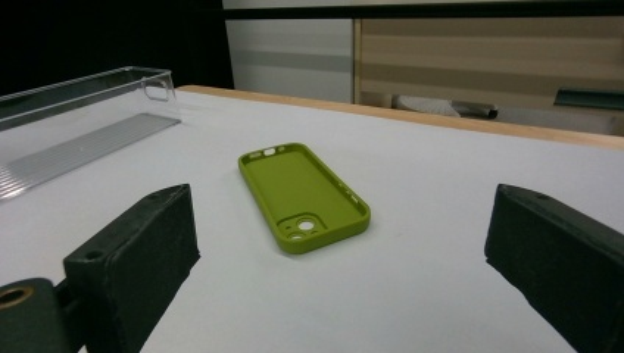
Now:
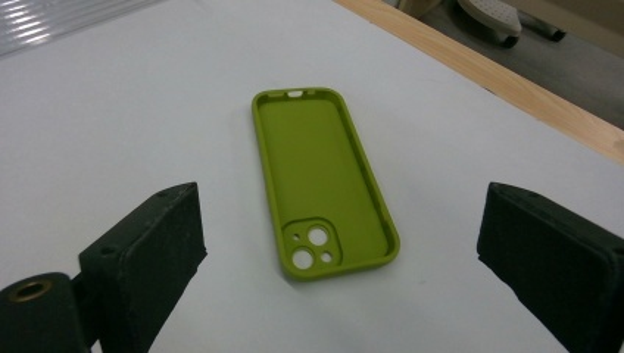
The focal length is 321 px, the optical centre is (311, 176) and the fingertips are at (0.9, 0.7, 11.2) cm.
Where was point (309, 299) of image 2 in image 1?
[308, 262]
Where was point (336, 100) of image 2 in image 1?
[302, 149]
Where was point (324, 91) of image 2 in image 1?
[291, 145]
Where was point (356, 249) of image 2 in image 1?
[338, 223]
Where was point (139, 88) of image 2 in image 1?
[149, 177]
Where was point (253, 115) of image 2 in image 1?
[241, 169]
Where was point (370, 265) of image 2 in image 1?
[350, 227]
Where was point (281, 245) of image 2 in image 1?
[277, 232]
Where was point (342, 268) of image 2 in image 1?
[327, 231]
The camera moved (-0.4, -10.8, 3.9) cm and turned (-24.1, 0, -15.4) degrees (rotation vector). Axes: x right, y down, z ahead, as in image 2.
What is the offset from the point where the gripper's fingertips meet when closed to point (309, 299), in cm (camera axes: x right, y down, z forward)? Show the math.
In image 1: (308, 262)
Lens distortion: small
Corrected for the turn = (308, 262) rotated by (24.1, 0, 15.4) degrees = (304, 122)
Shift in y = 122 - 299 = -177 px
Pixels from centre = 122 - 176 = -54 px
Depth = (focal length · move down - pixels from centre · move ahead) / shift = (321 · (-10.8) - (-54) · 3.9) / (-177) = (-3466.8 - (-210.6)) / (-177) = -3256.2 / (-177) = 18.4 cm
Right of the camera = (x - centre x) · depth / focal length = (309 - 311) · 18.4 / 321 = -0.1 cm
Down from the camera = (y - centre y) · depth / focal length = (299 - 176) · 18.4 / 321 = 7.1 cm
From the fingertips = (right, down, depth) - fingertips = (-0.1, 7.1, 18.4) - (0.9, 0.7, 11.2) = (-1.0, 6.4, 7.2) cm
Between the fingers? no
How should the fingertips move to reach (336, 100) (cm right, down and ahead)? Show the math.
In image 1: (302, 149)
Lens distortion: small
Corrected for the turn = (302, 149) rotated by (24.1, 0, 15.4) degrees = (329, -1)
Shift in y = -1 - 100 = -101 px
Pixels from centre = -1 - 176 = -177 px
Depth = (focal length · move down - pixels from centre · move ahead) / shift = (321 · (-10.8) - (-177) · 3.9) / (-101) = (-3466.8 - (-690.3)) / (-101) = -2776.5 / (-101) = 27.5 cm
Right of the camera = (x - centre x) · depth / focal length = (336 - 311) · 27.5 / 321 = 2.1 cm
Down from the camera = (y - centre y) · depth / focal length = (100 - 176) · 27.5 / 321 = -6.5 cm
From the fingertips = (right, down, depth) - fingertips = (2.1, -6.5, 27.5) - (0.9, 0.7, 11.2) = (1.2, -7.2, 16.3) cm
Between the fingers? no
